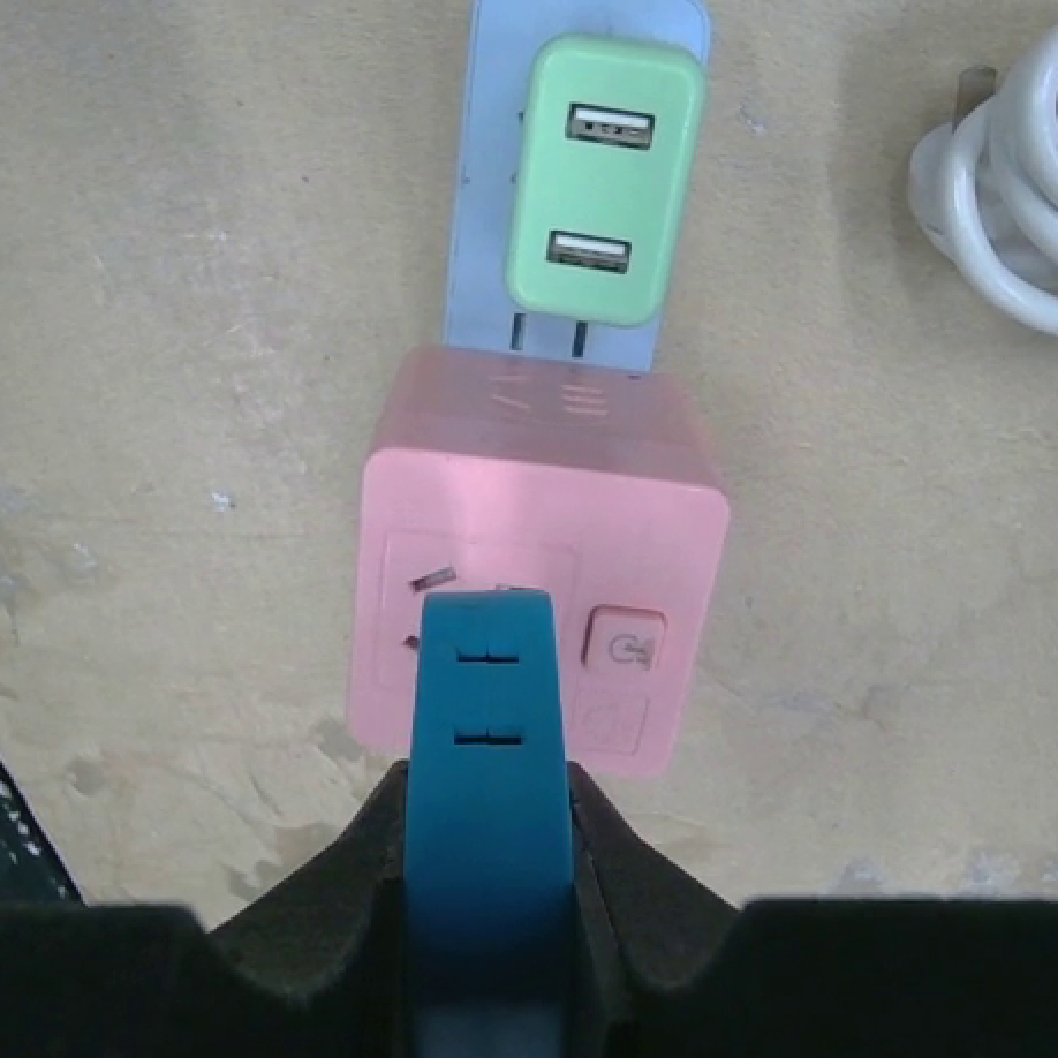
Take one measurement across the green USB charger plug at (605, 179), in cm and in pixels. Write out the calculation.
Real span: about 2.4 cm
Edges: (522, 165), (685, 194)
Span in the image = sqrt((685 - 522)^2 + (194 - 165)^2) = 166 px
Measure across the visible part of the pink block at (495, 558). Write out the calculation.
Real span: about 5.7 cm
Edges: (361, 545), (712, 579)
Span in the image = sqrt((712 - 361)^2 + (579 - 545)^2) = 353 px
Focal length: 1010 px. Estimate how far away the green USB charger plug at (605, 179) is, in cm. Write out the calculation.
Distance = focal length * real span / span in the image = 1010 * 2.4 / 166 = 14.6 cm
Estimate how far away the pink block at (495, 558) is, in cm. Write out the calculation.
Distance = focal length * real span / span in the image = 1010 * 5.7 / 353 = 16.3 cm
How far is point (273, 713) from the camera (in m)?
0.289
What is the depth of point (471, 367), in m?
0.195
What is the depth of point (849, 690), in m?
0.278
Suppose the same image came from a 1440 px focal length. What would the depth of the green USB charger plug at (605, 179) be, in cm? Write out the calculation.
Distance = focal length * real span / span in the image = 1440 * 2.4 / 166 = 20.8 cm
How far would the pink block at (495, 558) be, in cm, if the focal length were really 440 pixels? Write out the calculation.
Distance = focal length * real span / span in the image = 440 * 5.7 / 353 = 7.1 cm
